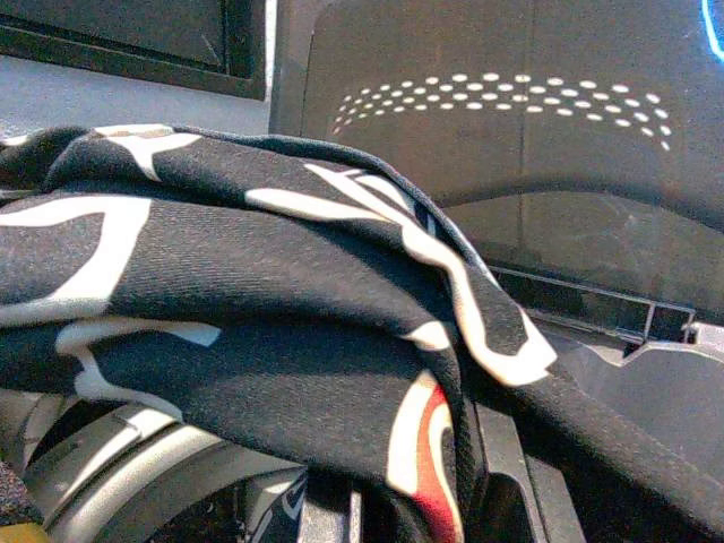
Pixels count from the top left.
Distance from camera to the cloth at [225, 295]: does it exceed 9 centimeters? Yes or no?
No
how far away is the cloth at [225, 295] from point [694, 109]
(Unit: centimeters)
28.7 centimeters
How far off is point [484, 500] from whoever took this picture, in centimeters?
6.9 centimeters
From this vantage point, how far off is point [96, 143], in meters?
0.074 meters
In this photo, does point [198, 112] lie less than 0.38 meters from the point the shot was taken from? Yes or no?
No
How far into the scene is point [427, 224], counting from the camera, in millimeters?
87 millimeters
